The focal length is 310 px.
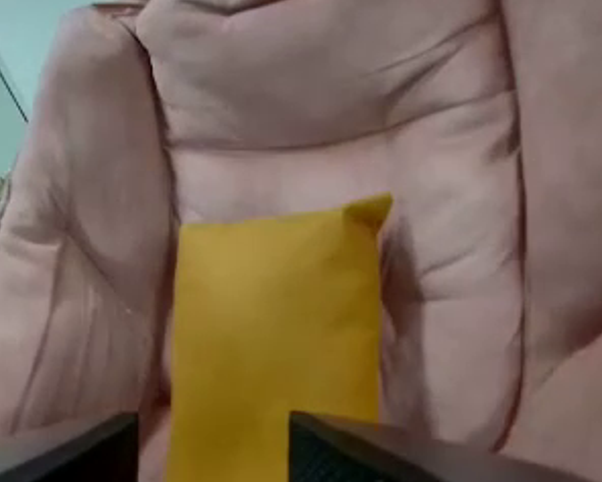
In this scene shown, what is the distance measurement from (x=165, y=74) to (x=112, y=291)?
24.7 cm

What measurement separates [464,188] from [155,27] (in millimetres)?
338

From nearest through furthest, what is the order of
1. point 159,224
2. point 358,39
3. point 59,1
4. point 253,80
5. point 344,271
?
point 344,271, point 358,39, point 253,80, point 159,224, point 59,1

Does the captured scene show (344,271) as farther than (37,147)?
No

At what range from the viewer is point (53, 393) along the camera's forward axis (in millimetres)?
186

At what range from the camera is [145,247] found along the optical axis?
300 millimetres

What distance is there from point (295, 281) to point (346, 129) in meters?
0.16

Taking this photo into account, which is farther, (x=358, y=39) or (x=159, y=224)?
(x=159, y=224)

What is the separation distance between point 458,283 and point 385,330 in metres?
0.07

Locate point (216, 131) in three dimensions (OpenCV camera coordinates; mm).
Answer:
(-83, -116, 302)

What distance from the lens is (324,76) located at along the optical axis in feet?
0.85

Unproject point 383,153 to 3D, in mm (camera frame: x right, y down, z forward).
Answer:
(75, -78, 279)

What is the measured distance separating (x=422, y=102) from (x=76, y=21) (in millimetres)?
414

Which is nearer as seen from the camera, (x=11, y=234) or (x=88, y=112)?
(x=11, y=234)

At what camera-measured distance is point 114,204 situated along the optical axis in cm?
28.0

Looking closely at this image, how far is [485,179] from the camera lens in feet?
0.77

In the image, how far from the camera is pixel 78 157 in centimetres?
25.5

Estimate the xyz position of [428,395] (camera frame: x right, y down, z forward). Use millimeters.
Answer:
(107, 120, 233)

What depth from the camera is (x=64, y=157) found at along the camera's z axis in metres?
0.25

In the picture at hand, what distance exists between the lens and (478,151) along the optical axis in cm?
23.9

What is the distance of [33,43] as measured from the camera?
1656 millimetres

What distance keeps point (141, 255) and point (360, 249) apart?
22.4 centimetres

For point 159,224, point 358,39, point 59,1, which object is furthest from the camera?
point 59,1
